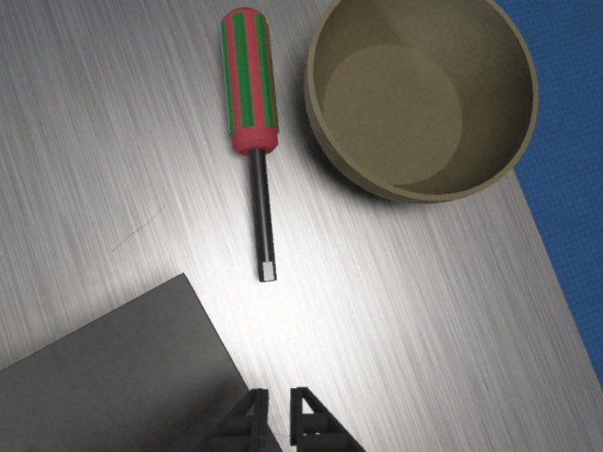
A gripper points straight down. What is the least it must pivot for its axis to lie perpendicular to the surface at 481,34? 78 deg
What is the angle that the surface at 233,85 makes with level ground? 52 deg
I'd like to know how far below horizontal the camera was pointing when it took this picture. 77 deg
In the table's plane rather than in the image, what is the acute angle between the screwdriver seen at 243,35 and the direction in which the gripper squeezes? 86 deg
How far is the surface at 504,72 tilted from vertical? 12 deg
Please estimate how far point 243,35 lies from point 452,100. 5 inches
